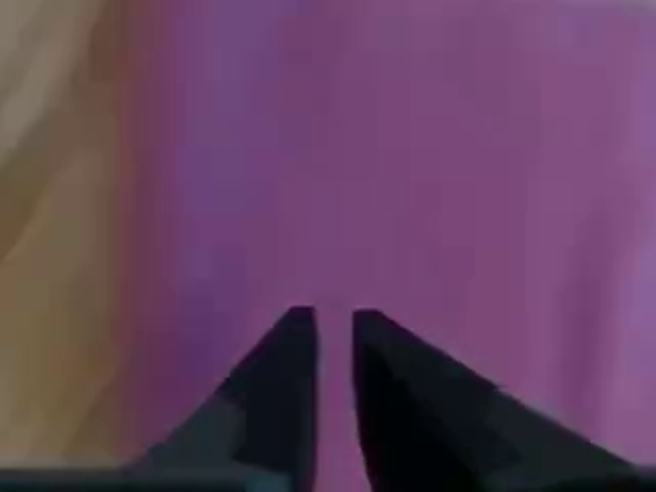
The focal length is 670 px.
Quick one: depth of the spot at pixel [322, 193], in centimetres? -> 12.7 centimetres from the camera.
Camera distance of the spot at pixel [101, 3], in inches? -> 3.9 inches or so.
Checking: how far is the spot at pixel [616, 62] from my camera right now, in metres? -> It's roughly 0.176 metres from the lens.
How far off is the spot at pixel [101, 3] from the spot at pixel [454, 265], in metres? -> About 0.090 metres, straight-line.
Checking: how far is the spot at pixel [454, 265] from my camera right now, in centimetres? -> The camera is 14.9 centimetres from the spot at pixel [454, 265].
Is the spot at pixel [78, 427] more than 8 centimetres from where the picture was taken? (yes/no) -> yes
